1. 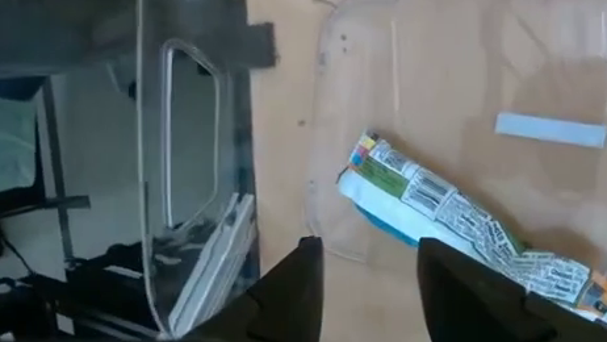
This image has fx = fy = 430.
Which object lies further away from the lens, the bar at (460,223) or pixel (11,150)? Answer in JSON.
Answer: {"result": "pixel (11,150)"}
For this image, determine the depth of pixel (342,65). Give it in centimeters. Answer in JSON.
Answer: {"result_cm": 23.4}
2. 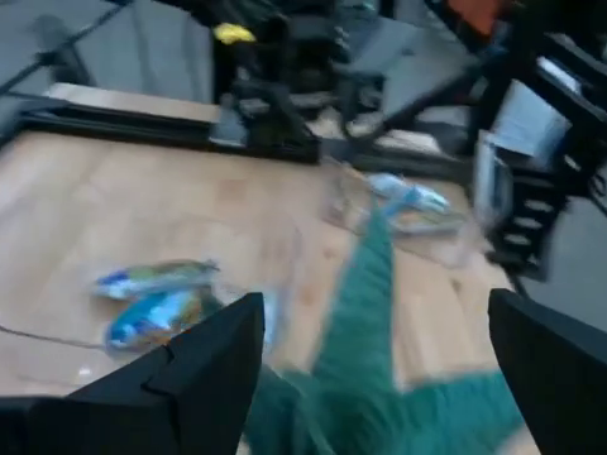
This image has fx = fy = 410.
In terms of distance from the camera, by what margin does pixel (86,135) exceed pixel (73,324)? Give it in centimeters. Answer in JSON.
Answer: {"result_cm": 26.1}
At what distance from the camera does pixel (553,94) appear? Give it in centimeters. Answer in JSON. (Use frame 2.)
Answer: {"result_cm": 73.9}
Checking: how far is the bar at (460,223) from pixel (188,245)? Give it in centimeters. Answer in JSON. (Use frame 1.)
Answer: {"result_cm": 17.5}
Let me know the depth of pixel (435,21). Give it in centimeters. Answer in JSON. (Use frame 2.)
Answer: {"result_cm": 446.9}
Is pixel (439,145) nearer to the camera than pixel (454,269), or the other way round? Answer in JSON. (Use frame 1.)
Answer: {"result": "pixel (454,269)"}
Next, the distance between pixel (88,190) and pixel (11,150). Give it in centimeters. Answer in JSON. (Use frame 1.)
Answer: {"result_cm": 32.7}
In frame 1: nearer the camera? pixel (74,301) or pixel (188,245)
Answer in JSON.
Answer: {"result": "pixel (188,245)"}
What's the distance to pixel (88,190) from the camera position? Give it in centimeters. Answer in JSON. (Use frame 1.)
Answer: {"result_cm": 179.3}
